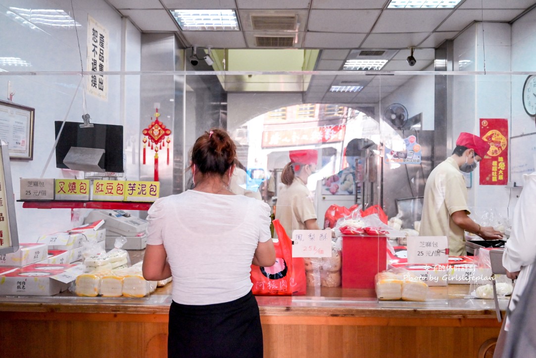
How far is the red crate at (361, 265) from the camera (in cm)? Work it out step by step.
Endpoints: (363, 235), (363, 289)
True size ≈ 26.6 cm
Size in pixels = 289 - 235 = 54 px
Focal length ≈ 380 px
Depth = focal length × true size / size in pixels = 380 × 26.6 / 54 = 187.2 cm
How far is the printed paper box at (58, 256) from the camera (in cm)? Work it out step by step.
Endpoints: (47, 257), (69, 257)
True size ≈ 12.3 cm
Size in pixels = 69 - 47 = 22 px
Depth = focal length × true size / size in pixels = 380 × 12.3 / 22 = 212.5 cm
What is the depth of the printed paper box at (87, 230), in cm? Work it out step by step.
Endpoints: (67, 232), (104, 220)
True size ≈ 24.5 cm
Size in pixels = √((104 - 67)² + (232 - 220)²) = 39 px
Depth = focal length × true size / size in pixels = 380 × 24.5 / 39 = 238.7 cm
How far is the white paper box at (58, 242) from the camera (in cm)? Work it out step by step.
Endpoints: (38, 240), (83, 239)
True size ≈ 27.3 cm
Size in pixels = √((83 - 38)² + (240 - 239)²) = 45 px
Depth = focal length × true size / size in pixels = 380 × 27.3 / 45 = 230.5 cm
